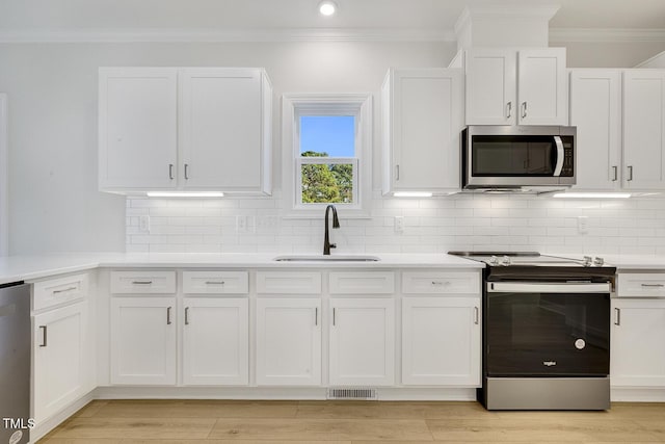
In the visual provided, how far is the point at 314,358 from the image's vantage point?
232cm

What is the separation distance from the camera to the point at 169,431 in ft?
6.75

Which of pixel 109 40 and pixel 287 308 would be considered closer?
pixel 287 308

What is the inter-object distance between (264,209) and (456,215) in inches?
62.7

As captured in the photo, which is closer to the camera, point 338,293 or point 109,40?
point 338,293

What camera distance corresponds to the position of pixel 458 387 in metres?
2.34

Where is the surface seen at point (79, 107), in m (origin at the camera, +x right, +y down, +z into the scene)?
(-2.09, -0.94, 2.94)

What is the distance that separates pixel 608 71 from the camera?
8.35 ft

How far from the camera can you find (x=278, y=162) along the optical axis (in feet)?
9.75

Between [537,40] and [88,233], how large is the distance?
3.82m

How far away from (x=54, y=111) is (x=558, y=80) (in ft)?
12.8

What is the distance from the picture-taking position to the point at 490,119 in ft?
8.26

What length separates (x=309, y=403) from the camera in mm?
2357

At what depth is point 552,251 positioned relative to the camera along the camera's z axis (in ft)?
9.59

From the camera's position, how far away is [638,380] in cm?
232

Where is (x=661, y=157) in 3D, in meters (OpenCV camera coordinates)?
(2.36, -0.46, 2.55)

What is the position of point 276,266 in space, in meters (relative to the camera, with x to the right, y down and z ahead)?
(-0.36, 0.29, 2.32)

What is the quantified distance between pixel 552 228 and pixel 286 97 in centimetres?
244

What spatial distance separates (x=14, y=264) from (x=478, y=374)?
9.84 feet

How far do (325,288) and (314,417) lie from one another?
0.79 meters

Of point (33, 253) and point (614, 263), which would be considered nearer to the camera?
point (614, 263)
